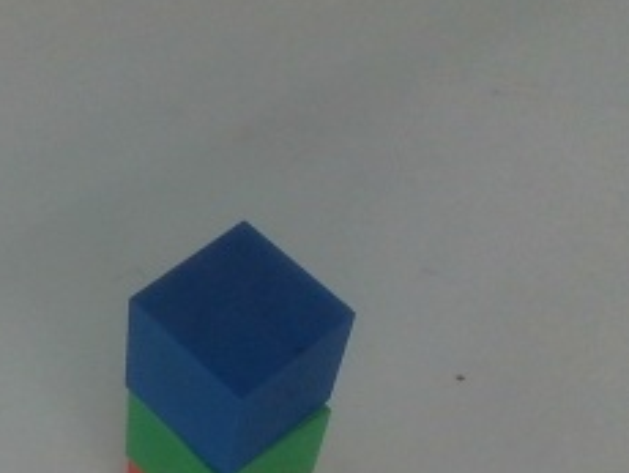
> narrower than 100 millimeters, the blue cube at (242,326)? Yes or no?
yes
